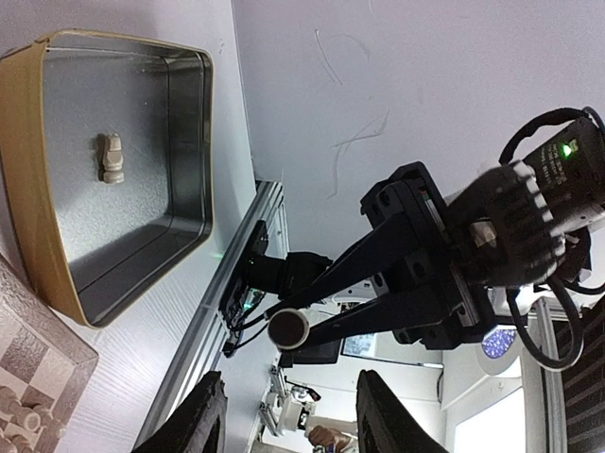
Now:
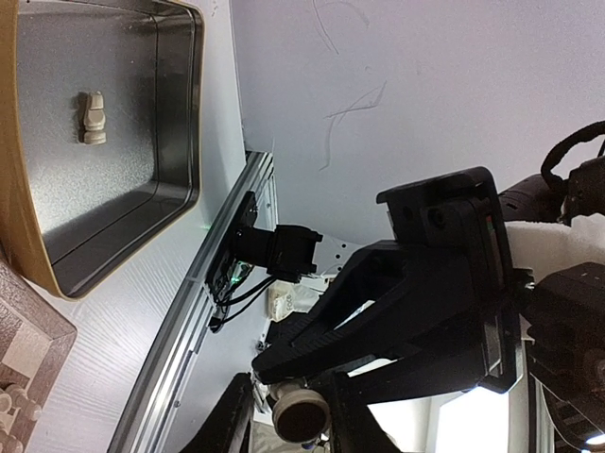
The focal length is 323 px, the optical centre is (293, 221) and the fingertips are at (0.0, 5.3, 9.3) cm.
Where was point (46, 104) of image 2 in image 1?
[67, 145]
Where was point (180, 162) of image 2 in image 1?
[193, 197]
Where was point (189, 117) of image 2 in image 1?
[201, 154]
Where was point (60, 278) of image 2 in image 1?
[86, 308]
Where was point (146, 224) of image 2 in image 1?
[163, 256]
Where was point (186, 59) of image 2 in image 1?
[197, 101]
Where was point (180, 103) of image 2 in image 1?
[192, 141]
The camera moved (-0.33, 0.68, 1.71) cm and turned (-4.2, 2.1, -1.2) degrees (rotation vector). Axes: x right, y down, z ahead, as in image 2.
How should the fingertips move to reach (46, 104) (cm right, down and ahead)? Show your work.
In image 1: (67, 145)
Lens distortion: too large to triangulate
Depth ≈ 16.1 cm
Right of the camera ≈ -16.4 cm
Down from the camera ≈ -7.8 cm
From the fingertips = (right, down, depth) - fingertips = (-16.4, -7.8, 16.1) - (0.0, 5.3, 9.3) = (-16.4, -13.1, 6.8) cm
Between the fingers? no
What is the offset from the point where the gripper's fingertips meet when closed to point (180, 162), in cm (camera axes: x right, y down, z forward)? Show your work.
In image 1: (193, 197)
Lens distortion: small
Corrected for the turn = (193, 197) rotated by (4.2, -2.1, 1.2) degrees = (180, 170)
Parallax in y = 170 - 162 = 8 px, too small to triangulate
Depth ≈ 29.3 cm
Right of the camera ≈ -10.9 cm
Down from the camera ≈ -5.6 cm
From the fingertips = (right, down, depth) - fingertips = (-10.9, -5.6, 29.3) - (0.0, 5.3, 9.3) = (-10.9, -10.9, 20.0) cm
Between the fingers? no
